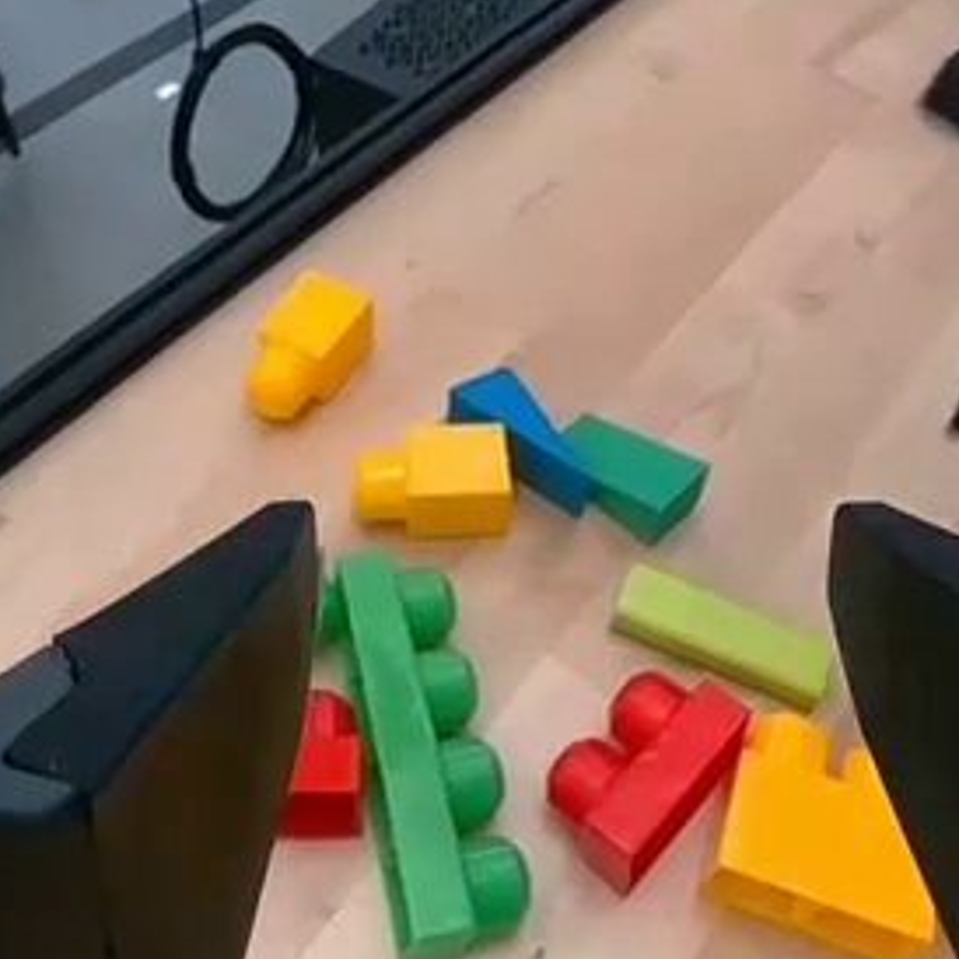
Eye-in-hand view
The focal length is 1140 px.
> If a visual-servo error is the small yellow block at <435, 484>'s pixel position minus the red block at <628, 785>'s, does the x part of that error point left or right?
Left
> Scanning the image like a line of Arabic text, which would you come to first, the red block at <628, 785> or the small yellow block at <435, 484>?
The red block
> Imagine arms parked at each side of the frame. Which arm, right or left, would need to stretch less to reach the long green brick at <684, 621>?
Right
